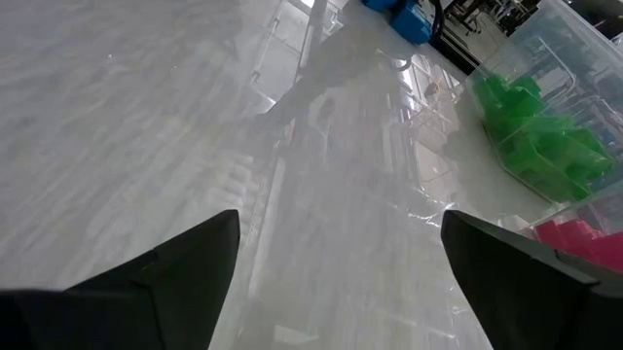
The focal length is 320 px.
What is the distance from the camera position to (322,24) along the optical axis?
333 mm

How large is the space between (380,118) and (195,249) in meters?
0.24

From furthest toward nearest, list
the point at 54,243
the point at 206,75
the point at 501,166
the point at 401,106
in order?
the point at 501,166, the point at 401,106, the point at 206,75, the point at 54,243

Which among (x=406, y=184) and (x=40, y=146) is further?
(x=406, y=184)

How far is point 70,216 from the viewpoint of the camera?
11.0cm

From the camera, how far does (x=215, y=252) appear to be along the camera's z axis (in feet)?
0.28

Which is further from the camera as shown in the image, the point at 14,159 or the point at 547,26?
the point at 547,26

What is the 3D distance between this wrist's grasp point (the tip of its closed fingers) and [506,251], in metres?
0.05

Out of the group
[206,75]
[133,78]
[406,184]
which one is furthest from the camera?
[406,184]

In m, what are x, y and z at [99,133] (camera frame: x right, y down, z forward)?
(-0.089, -0.018, 0.133)

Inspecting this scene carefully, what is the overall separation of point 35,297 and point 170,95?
0.482 feet

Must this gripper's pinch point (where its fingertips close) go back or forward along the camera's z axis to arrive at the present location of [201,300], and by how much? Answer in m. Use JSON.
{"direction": "back", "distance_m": 0.031}

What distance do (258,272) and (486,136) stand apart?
40.5 cm

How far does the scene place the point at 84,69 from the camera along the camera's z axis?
0.14m

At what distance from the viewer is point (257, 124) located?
19.0cm

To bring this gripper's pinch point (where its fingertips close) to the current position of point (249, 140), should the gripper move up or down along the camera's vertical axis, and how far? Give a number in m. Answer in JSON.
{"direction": "up", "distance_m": 0.039}

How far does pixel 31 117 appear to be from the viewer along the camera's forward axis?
0.12 metres

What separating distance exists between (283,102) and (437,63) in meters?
0.38

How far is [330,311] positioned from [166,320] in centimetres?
9.9

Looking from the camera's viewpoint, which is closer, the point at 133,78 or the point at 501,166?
the point at 133,78

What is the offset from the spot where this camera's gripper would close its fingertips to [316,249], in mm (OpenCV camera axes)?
(-6, 19, 54)

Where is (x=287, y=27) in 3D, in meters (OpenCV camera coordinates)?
(-0.019, -0.134, 0.285)

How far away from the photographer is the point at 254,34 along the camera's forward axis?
0.808 feet

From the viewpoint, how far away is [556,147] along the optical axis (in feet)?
1.21

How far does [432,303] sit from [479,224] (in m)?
0.12

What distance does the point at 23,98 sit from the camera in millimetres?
123

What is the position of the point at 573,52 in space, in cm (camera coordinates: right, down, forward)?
(30.2, -14.0, 35.6)
